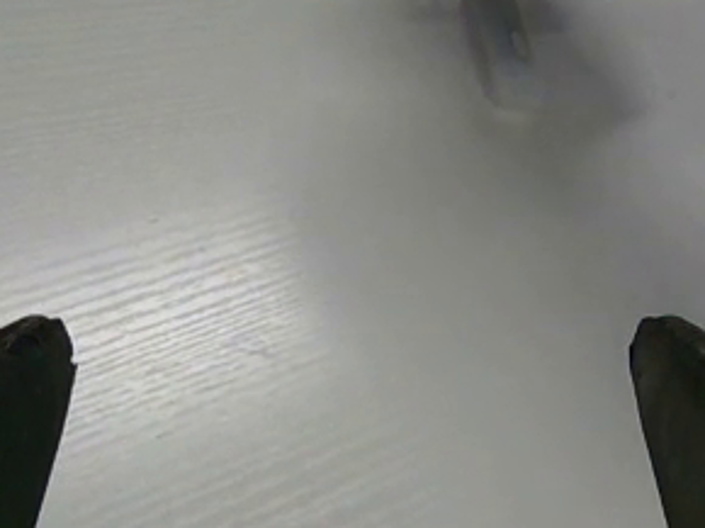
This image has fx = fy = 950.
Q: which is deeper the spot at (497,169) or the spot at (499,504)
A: The spot at (497,169).
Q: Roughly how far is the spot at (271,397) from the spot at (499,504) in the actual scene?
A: Approx. 0.086 m.
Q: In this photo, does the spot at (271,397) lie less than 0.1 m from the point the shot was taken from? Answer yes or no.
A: No.
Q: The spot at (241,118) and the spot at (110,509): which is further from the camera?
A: The spot at (241,118).
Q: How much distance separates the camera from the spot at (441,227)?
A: Approx. 0.364 m.
